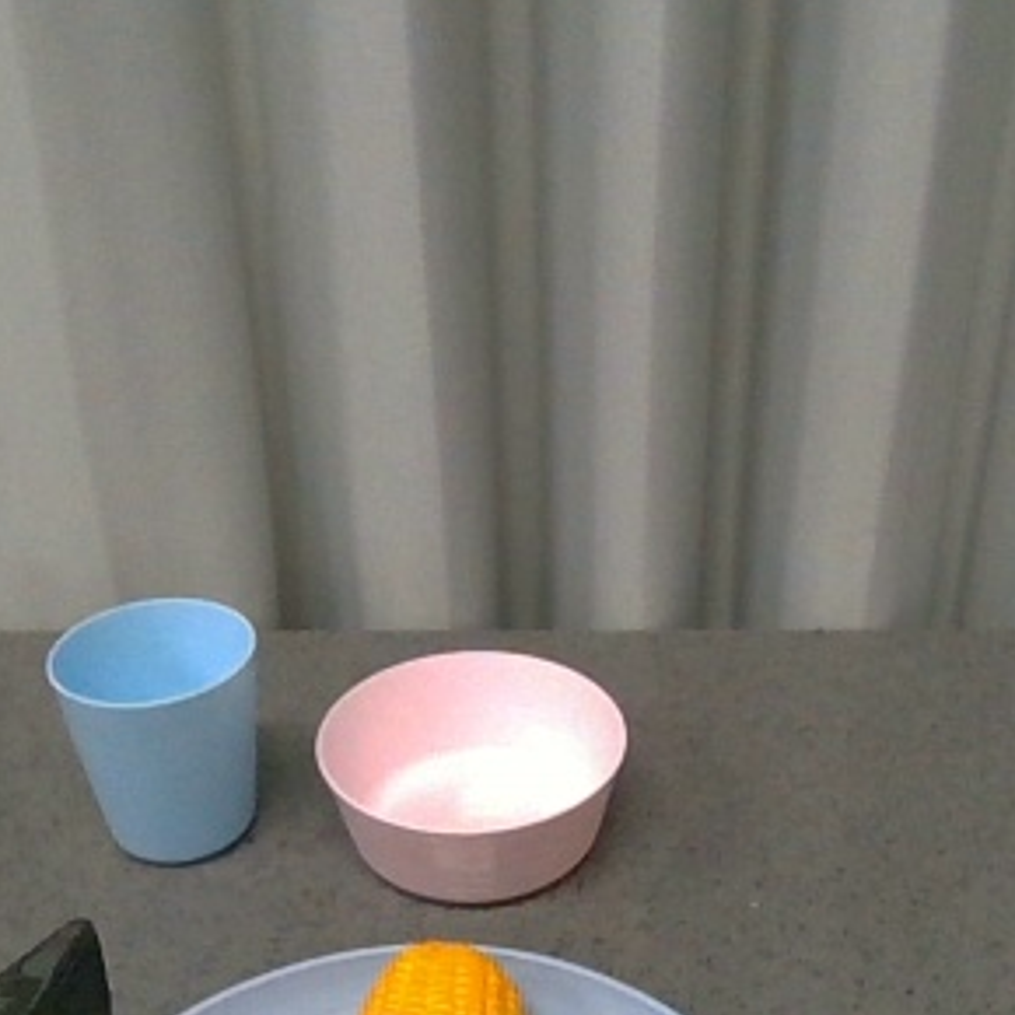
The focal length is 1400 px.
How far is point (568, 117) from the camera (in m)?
0.616
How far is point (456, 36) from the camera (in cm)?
58.8
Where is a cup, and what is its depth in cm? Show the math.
Location: (145, 768)
Edges: (150, 600), (150, 859)
Size in pixels = 859 − 600 = 259 px
Real size ≈ 10.3 cm
Depth = focal length × real size ÷ size in pixels = 1400 × 10.3 ÷ 259 = 55.7 cm
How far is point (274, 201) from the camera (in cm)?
63.5
